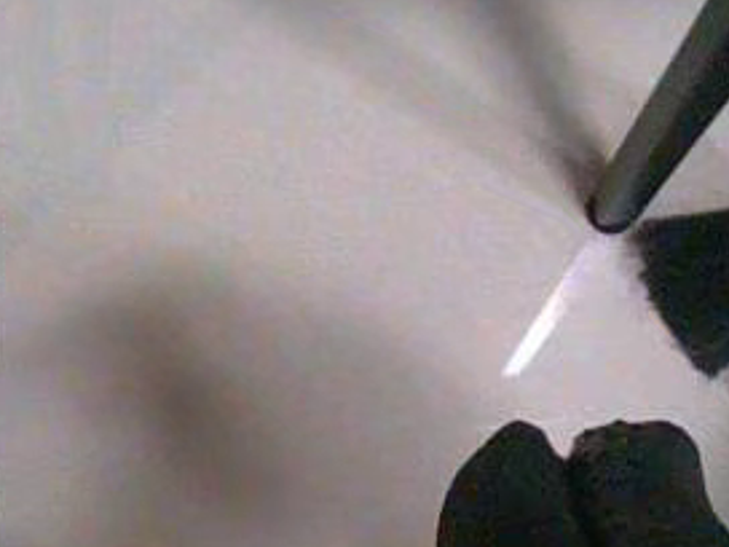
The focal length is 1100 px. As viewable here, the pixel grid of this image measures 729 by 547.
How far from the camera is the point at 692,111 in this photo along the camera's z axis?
475mm

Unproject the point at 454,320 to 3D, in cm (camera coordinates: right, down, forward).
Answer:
(5.2, 2.7, 62.2)

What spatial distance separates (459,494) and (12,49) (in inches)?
24.64

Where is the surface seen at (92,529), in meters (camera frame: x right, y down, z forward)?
(-0.150, 0.142, 0.606)

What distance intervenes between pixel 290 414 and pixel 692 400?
0.229m

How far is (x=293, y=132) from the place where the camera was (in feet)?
2.116

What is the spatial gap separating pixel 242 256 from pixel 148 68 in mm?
121

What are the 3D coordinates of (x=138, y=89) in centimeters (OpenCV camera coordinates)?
(-12.7, -10.3, 65.2)

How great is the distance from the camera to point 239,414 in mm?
617

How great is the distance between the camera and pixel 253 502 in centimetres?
60.7

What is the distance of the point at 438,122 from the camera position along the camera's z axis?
64.3cm

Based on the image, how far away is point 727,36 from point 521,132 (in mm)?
240

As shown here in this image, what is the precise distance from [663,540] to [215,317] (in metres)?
0.566

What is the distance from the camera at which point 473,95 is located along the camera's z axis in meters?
0.645

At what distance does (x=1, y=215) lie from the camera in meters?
0.641

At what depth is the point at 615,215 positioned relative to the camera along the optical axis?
60.9 cm

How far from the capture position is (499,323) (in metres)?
0.619

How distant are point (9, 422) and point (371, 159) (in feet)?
0.821
